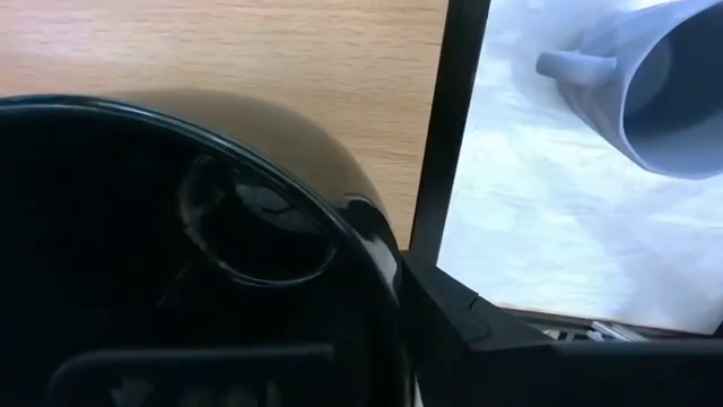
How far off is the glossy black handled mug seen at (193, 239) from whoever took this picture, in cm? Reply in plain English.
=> The depth is 14 centimetres.
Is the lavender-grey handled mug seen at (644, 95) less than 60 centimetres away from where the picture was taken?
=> yes
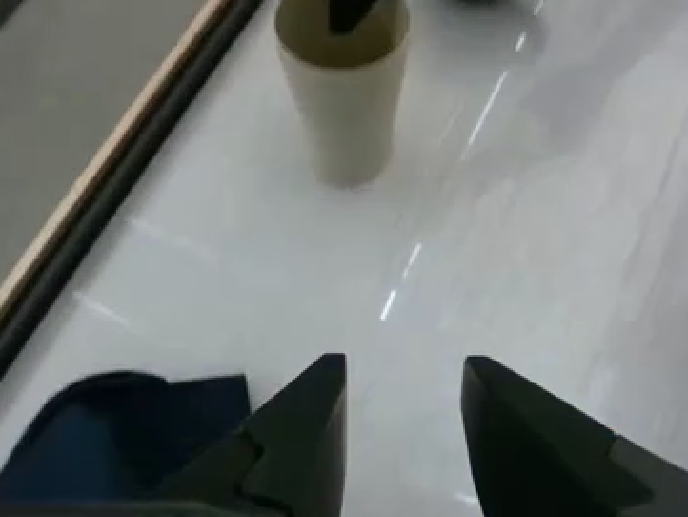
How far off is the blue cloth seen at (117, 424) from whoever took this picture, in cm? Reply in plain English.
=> The depth is 37 centimetres.
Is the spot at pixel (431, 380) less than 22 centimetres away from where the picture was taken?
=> no
